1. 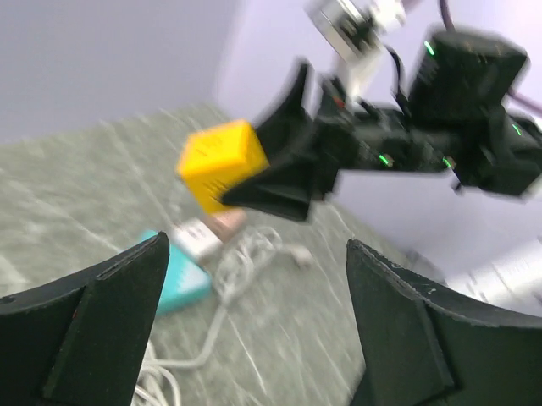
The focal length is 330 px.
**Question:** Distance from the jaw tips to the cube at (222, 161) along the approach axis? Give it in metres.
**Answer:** 0.118 m

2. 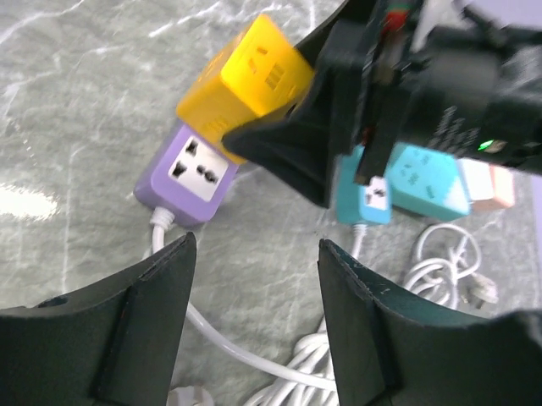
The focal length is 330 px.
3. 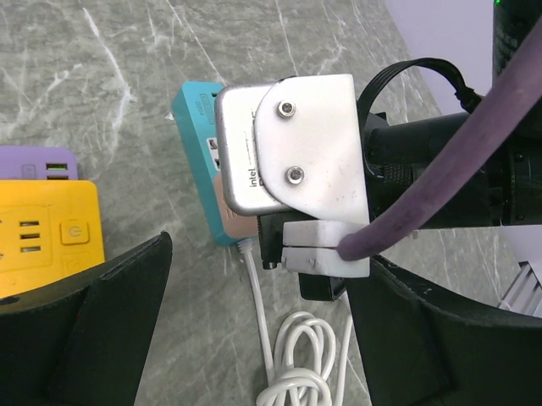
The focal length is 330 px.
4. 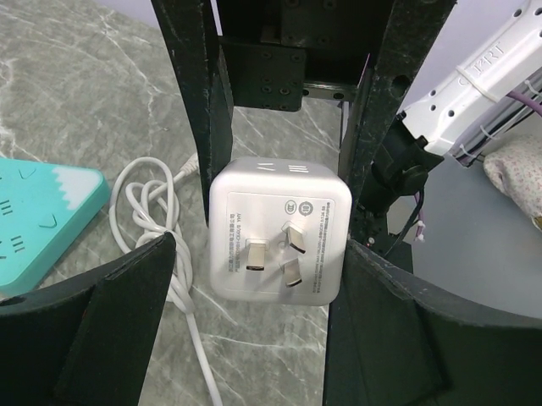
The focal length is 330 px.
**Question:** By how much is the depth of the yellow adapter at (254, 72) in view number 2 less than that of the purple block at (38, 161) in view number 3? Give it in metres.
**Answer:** 0.043 m

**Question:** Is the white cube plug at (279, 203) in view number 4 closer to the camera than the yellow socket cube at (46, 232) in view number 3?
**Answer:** yes

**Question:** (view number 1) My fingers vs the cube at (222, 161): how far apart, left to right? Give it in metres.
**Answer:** left by 0.034 m

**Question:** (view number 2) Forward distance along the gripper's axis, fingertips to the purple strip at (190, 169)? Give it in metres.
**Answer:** 0.074 m

